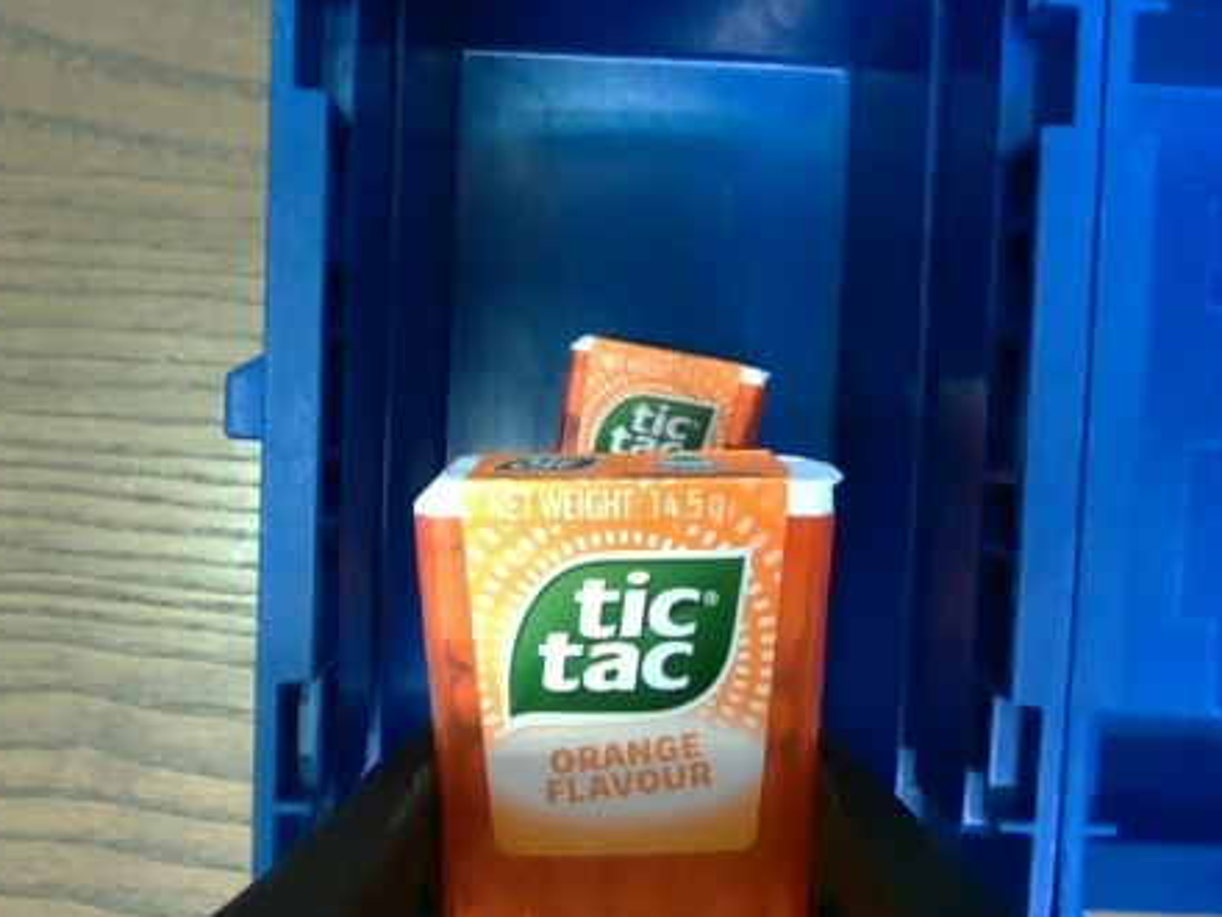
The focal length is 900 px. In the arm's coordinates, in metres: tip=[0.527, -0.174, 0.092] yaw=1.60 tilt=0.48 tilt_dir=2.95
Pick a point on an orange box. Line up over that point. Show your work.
Orange box: at (629, 687)
Going straight down, the gripper lands at: (611, 786)
Error right in the picture ≈ 0.000 m
Error up in the picture ≈ 0.015 m
Picture right, in the arm's axes = (cos(yaw), sin(yaw)) = (cos(1.60), sin(1.60)) = (-0.029, 1.000)
Picture up, in the arm's axes = (-sin(yaw), cos(yaw)) = (-1.000, -0.029)
Move = error right × picture right + error up × picture up = 0.000 × (-0.029, 1.000) + 0.015 × (-1.000, -0.029) = (-0.015, 0.000) m
New position = tip + move = (0.527, -0.174) + (-0.015, 0.000) = (0.512, -0.174) m
Distance to move = √((-0.015)² + 0.000²) = 0.015 m
Already lined up (within 0.02 m)? 0.015 < 0.02, so yes
